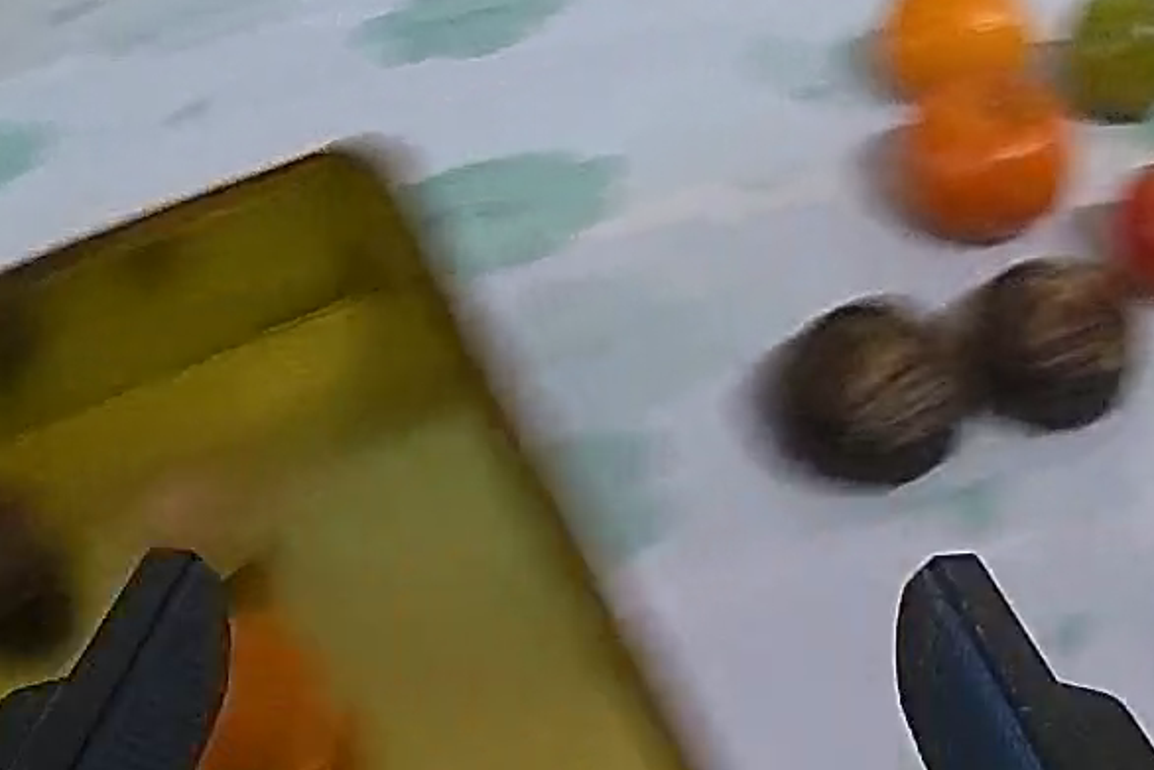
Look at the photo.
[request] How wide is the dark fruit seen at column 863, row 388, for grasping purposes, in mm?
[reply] Side to side, the width of the dark fruit seen at column 863, row 388 is about 40 mm.
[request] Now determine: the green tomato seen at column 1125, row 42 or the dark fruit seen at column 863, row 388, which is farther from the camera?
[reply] Comparing the green tomato seen at column 1125, row 42 with the dark fruit seen at column 863, row 388, the object at greater depth is the green tomato.
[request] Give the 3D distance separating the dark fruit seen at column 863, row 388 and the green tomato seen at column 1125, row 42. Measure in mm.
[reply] The vector from the dark fruit seen at column 863, row 388 to the green tomato seen at column 1125, row 42 has a length of 134 mm.
